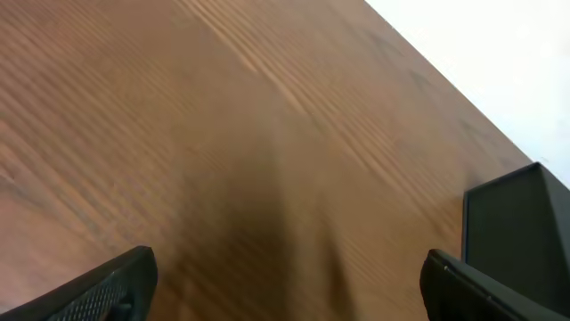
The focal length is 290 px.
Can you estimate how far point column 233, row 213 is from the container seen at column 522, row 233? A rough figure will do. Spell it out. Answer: Two hundred fifty-one millimetres.
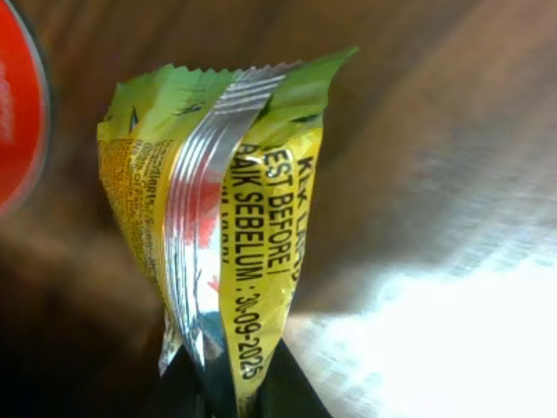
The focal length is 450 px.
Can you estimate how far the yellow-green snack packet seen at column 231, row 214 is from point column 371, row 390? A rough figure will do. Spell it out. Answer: Sixty-eight millimetres.
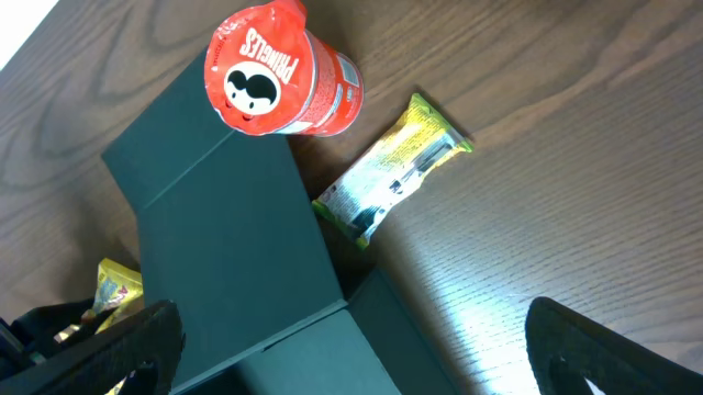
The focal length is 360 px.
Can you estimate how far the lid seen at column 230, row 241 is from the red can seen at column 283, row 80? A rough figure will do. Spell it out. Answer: One hundred forty-eight millimetres.
